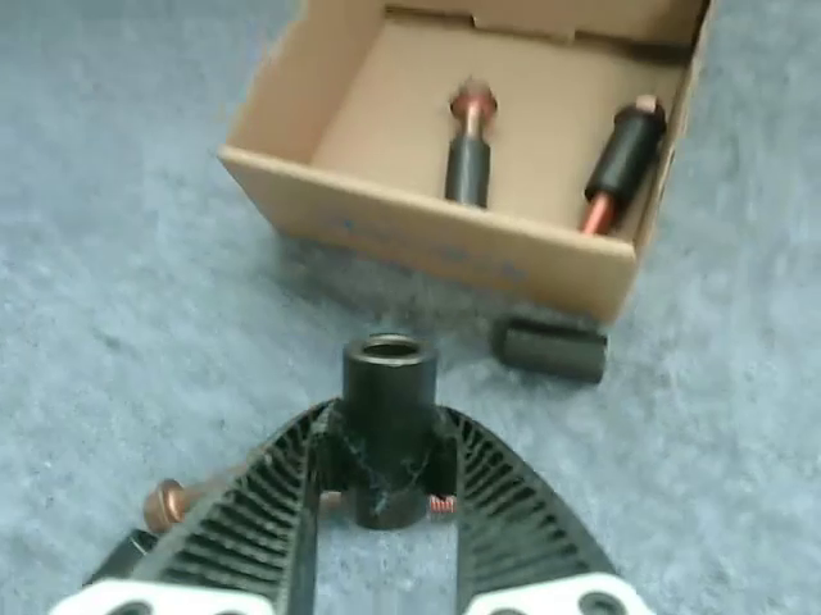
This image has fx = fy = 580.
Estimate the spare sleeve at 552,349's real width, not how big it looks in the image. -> About 1.8 centimetres
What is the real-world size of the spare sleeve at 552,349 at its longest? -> About 4.4 centimetres
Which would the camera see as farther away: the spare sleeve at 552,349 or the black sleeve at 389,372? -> The spare sleeve
